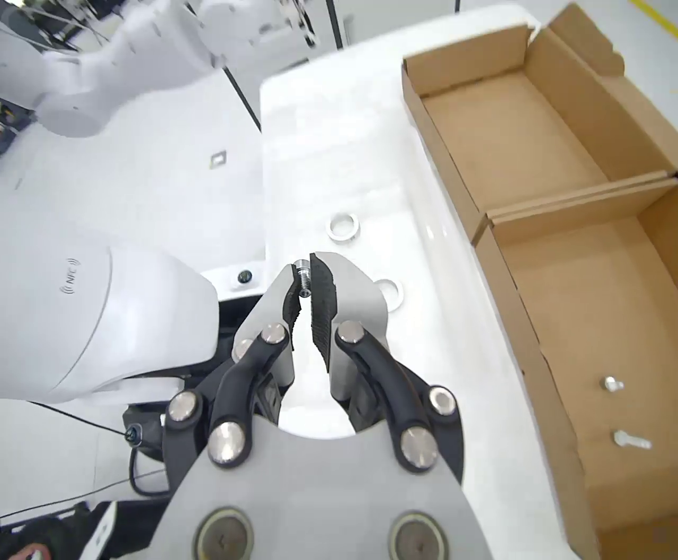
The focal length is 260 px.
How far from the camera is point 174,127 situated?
2.080 m

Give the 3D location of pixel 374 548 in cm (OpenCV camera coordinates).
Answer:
(0.9, 5.0, 4.3)

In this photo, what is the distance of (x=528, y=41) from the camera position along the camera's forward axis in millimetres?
366

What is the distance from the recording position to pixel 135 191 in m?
1.873

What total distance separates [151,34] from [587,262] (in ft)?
2.023

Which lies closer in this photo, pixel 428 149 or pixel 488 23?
pixel 428 149

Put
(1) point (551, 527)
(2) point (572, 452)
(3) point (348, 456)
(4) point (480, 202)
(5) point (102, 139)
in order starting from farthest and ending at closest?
1. (5) point (102, 139)
2. (4) point (480, 202)
3. (1) point (551, 527)
4. (2) point (572, 452)
5. (3) point (348, 456)

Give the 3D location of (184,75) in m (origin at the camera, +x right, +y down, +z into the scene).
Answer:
(-0.209, -0.295, 0.369)

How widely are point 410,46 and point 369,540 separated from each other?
0.695m

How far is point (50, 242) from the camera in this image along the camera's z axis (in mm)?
248

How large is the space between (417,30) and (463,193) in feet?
1.557

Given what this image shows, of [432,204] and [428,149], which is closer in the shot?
[432,204]

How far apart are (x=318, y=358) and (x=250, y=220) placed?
1.190 meters

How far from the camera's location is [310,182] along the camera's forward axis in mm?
437

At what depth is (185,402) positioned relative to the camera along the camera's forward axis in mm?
69

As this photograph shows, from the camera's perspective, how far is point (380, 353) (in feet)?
0.259

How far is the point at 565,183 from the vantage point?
0.312m

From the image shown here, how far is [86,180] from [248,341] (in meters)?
2.992

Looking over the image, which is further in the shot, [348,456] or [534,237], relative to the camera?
[534,237]

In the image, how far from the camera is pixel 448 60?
15.32 inches

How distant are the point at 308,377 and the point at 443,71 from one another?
1.718 feet

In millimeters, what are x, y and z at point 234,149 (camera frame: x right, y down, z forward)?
(-606, -822, 1704)

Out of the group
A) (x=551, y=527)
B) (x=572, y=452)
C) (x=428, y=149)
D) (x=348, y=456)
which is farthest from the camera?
(x=428, y=149)
